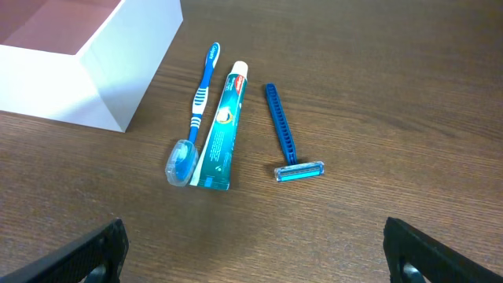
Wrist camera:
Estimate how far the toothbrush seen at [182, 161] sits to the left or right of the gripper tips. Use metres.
0.056 m to the left
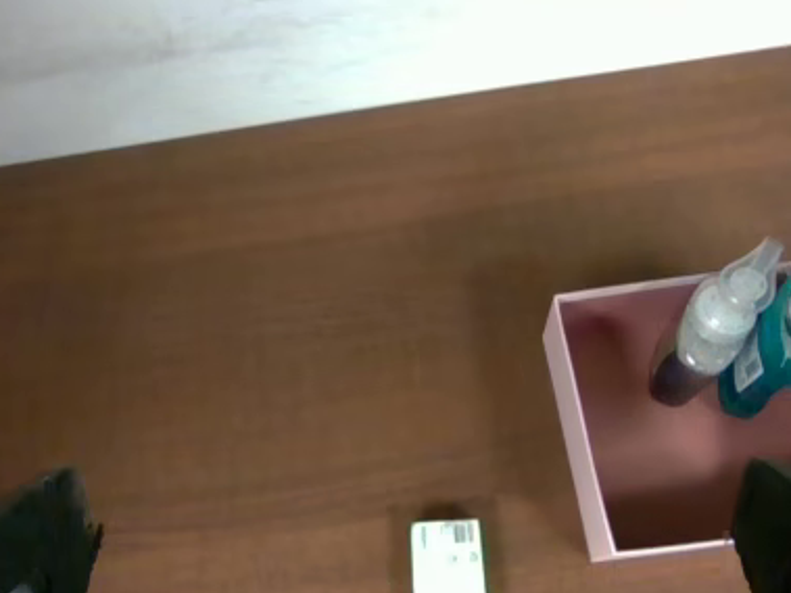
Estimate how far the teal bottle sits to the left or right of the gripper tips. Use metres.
0.244 m to the right
